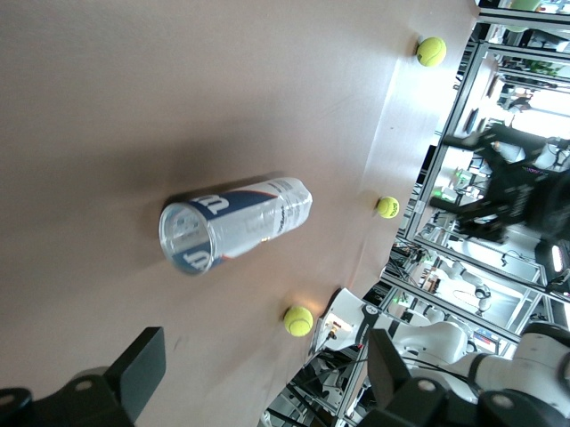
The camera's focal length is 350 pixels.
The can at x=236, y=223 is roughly 7 cm across.
